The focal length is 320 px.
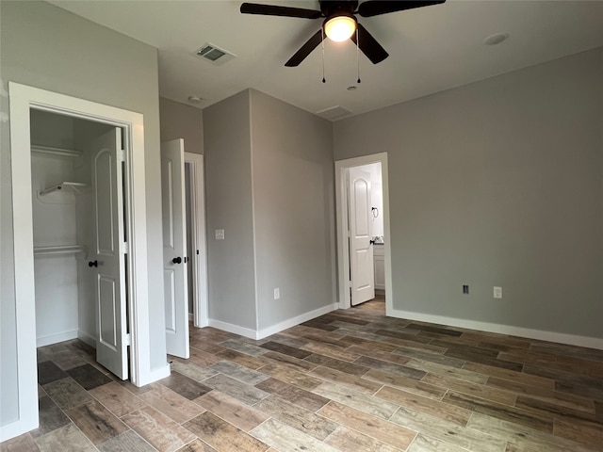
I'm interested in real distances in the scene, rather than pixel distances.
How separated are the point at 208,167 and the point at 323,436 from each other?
3272mm

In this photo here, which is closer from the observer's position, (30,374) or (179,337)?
(30,374)

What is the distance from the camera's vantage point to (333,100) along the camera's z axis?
4039mm

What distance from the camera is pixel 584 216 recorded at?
10.1 feet

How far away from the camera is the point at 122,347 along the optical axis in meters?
2.62

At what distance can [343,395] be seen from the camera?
2361 millimetres

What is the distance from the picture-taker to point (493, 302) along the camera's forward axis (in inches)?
141

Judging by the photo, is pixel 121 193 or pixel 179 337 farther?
pixel 179 337

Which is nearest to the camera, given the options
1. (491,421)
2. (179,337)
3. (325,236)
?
(491,421)

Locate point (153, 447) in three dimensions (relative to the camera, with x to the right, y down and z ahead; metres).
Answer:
(-0.85, 1.27, 1.84)

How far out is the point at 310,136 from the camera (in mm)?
4461

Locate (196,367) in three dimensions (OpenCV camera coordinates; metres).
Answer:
(-0.94, 1.28, 2.89)

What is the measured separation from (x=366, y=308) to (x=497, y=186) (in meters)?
2.40

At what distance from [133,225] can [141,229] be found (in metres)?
0.07

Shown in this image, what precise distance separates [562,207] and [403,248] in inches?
66.2

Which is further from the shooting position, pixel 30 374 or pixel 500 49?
pixel 500 49

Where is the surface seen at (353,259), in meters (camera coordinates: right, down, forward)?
(0.80, 0.51, 4.95)

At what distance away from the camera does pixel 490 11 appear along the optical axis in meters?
2.40

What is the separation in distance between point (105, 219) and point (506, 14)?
364 centimetres

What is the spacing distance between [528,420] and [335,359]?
1487 mm

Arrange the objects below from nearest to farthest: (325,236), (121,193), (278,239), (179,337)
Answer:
(121,193)
(179,337)
(278,239)
(325,236)

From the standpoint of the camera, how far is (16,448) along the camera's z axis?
6.07ft

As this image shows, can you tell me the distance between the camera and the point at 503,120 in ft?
11.5
